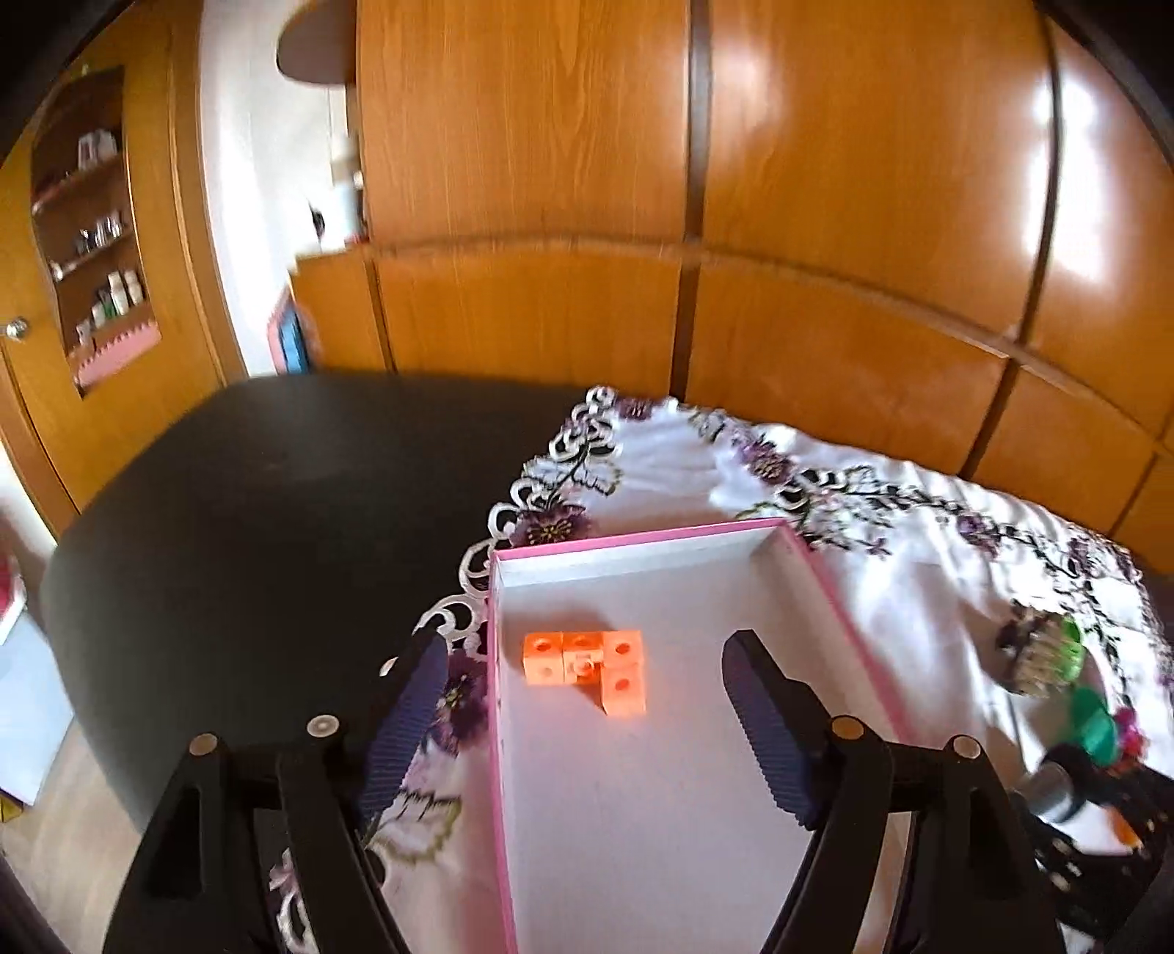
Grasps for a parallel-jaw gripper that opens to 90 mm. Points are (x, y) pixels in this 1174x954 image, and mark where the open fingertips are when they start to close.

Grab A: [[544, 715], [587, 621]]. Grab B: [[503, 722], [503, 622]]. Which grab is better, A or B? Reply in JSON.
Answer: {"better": "A", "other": "misses"}

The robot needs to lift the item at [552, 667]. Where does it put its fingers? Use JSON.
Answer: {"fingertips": [[573, 628], [632, 732]]}

